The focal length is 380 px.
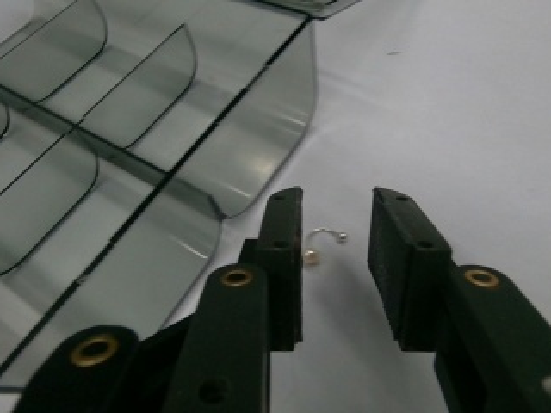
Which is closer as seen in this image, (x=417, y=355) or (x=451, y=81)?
(x=417, y=355)

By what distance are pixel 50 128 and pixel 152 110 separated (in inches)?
1.78

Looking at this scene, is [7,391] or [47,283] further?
[47,283]

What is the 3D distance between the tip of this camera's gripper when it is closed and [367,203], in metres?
0.023

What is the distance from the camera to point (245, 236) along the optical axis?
13.0cm

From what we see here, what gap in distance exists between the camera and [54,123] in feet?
0.559

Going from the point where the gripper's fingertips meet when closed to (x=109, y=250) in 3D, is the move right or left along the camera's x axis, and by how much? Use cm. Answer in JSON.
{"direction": "left", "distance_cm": 5.4}

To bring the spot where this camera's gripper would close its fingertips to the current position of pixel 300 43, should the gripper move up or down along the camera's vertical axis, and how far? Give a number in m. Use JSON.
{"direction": "up", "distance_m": 0.056}

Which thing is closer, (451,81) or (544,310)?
(544,310)

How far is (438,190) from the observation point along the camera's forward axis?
126 mm

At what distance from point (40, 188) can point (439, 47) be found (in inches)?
6.92

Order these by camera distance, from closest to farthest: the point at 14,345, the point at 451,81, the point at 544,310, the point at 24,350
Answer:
the point at 24,350
the point at 544,310
the point at 14,345
the point at 451,81

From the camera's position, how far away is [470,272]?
0.064 meters

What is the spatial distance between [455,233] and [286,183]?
61mm

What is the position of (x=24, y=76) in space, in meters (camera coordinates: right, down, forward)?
(-0.121, -0.063, 0.191)

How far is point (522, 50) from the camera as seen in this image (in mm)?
151

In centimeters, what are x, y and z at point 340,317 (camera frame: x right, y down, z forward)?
(2.0, 3.3, 11.2)

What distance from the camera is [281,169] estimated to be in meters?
0.141

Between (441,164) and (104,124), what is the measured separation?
0.139 m

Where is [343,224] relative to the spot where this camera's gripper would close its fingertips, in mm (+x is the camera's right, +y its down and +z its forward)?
(5, 0, 15)

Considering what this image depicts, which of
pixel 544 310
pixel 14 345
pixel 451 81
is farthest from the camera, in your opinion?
pixel 451 81

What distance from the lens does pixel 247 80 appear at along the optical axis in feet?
0.544

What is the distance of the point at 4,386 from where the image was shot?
7.6 cm

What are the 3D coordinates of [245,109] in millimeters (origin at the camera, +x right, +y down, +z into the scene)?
(-8, -27, 106)

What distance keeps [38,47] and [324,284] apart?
19.3 centimetres

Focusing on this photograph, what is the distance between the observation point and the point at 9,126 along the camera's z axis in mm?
175

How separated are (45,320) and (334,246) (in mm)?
80
